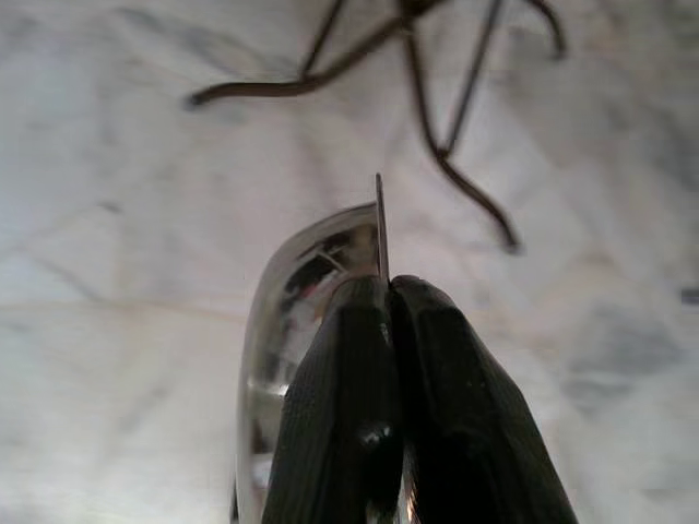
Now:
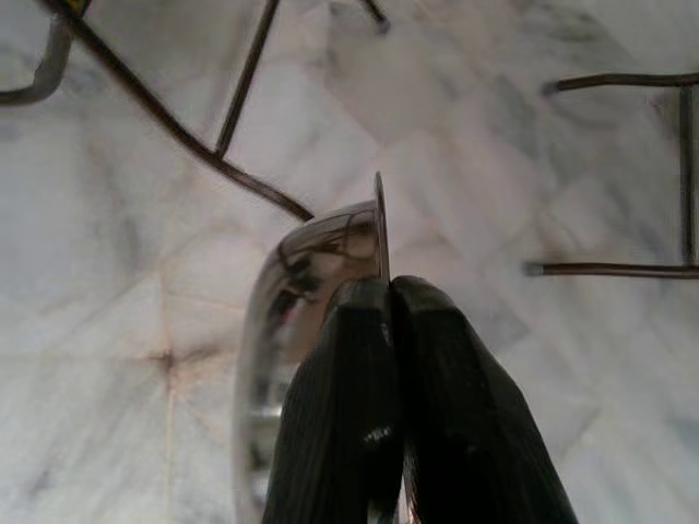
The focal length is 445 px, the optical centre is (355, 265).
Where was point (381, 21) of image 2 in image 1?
[561, 49]
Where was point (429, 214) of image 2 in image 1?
[595, 234]
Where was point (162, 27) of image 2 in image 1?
[364, 37]
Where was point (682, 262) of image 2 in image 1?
out of view
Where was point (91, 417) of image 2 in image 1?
hidden
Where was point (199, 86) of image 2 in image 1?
[395, 93]
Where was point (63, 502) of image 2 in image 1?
hidden
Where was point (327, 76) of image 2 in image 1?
[508, 96]
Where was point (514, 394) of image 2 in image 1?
on the gripper
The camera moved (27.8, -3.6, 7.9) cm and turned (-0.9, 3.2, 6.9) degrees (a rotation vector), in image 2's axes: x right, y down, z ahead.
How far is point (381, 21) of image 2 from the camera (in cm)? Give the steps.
Match in image 1: (561, 49)
Lens distortion: small
Corrected for the turn = (561, 49) rotated by (0.9, -3.2, -6.9) degrees = (506, 24)
Shift in x = 506 - 381 = 125 px
Pixels from centre = 506 - 355 = 151 px
Depth = (focal length * move right - pixels from centre * move ahead) / shift = (445 * 27.8 - 151 * 7.9) / 125 = (12371 - 1192.9) / 125 = 11178.1 / 125 = 89.4 cm
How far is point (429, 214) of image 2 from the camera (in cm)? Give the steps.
Match in image 1: (595, 234)
Lens distortion: small
Corrected for the turn = (595, 234) rotated by (0.9, -3.2, -6.9) degrees = (559, 202)
Shift in x = 559 - 429 = 130 px
Pixels from centre = 559 - 355 = 204 px
Depth = (focal length * move right - pixels from centre * move ahead) / shift = (445 * 27.8 - 204 * 7.9) / 130 = (12371 - 1611.6) / 130 = 10759.4 / 130 = 82.8 cm
